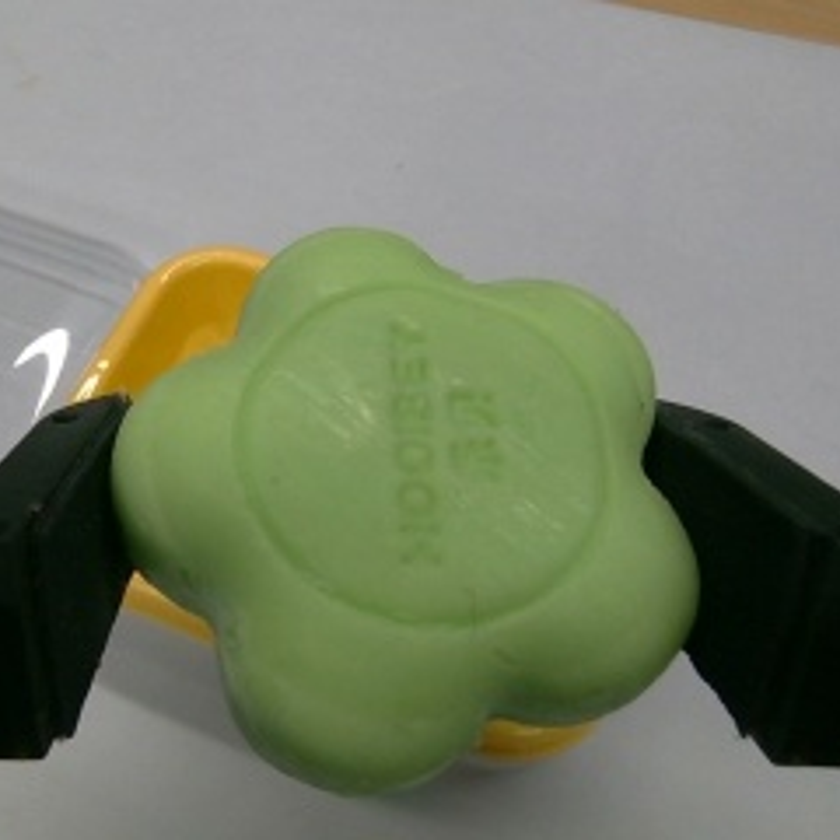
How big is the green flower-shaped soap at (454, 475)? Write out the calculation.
Real size ≈ 5.7 cm
Endpoints: (157, 583), (651, 405)
Size in pixels = √((651 − 157)² + (583 − 405)²) = 525 px
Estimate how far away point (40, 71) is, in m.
0.295
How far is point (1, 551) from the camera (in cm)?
6.5
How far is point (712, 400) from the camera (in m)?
0.215
